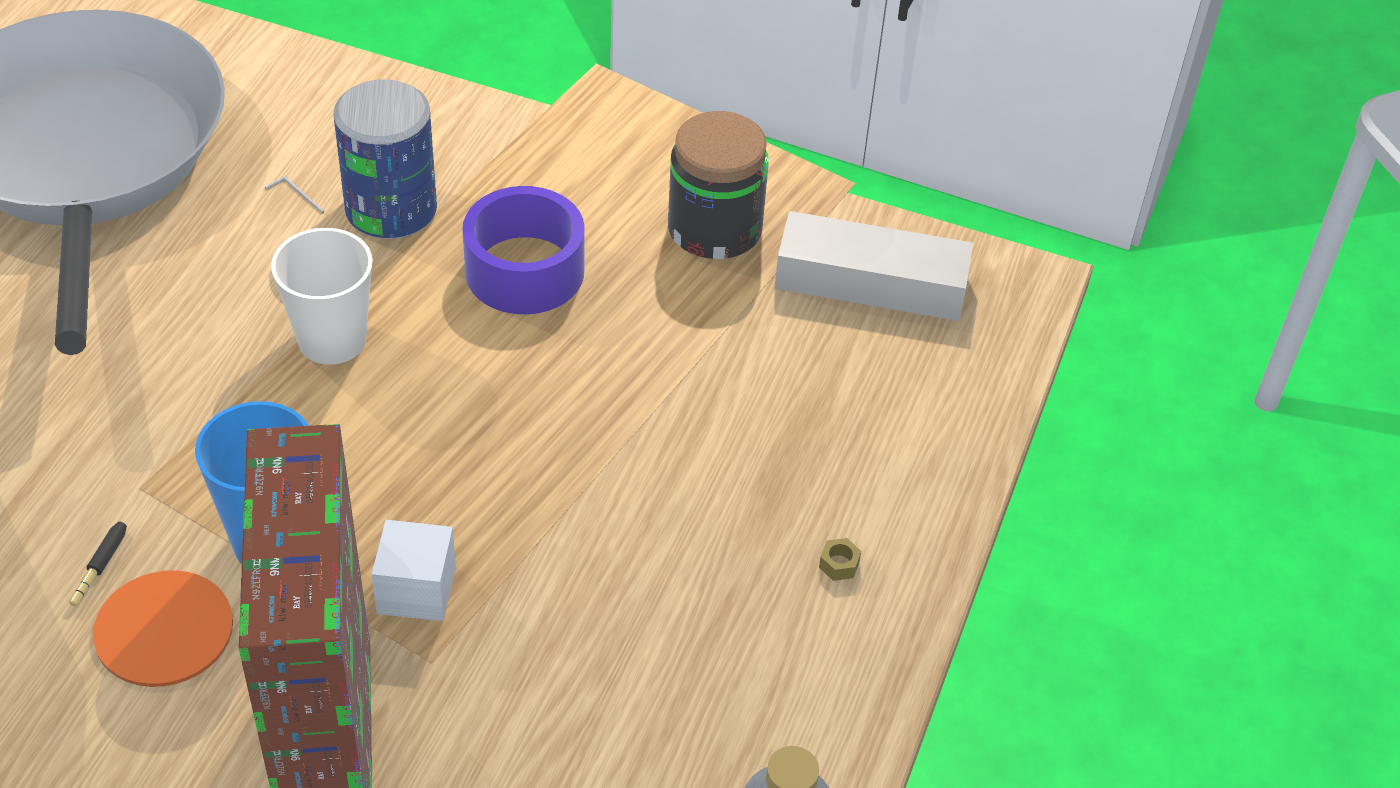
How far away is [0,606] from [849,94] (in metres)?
1.497

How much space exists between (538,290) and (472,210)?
0.281 ft

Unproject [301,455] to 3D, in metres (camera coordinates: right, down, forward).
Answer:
(-0.232, 0.036, 1.186)

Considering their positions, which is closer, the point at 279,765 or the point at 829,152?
the point at 279,765

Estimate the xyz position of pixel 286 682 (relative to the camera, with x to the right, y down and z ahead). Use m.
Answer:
(-0.229, 0.160, 1.128)

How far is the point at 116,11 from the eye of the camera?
1734mm

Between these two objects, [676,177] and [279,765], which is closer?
[279,765]

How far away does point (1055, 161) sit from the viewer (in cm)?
256.2

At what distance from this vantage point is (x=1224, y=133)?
2.778 m

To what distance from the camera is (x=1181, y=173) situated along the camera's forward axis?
2.721 meters

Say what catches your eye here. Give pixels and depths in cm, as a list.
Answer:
- jar (718,185): 157.1 cm
- hex key (297,189): 166.2 cm

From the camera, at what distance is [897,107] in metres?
2.602

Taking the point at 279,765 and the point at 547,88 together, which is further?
the point at 547,88

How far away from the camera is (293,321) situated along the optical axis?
4.960 feet

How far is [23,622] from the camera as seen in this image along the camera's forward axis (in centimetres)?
138.0

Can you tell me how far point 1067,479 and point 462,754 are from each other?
1.199 meters

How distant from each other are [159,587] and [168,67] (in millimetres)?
536

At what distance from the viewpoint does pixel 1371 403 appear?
8.092 ft
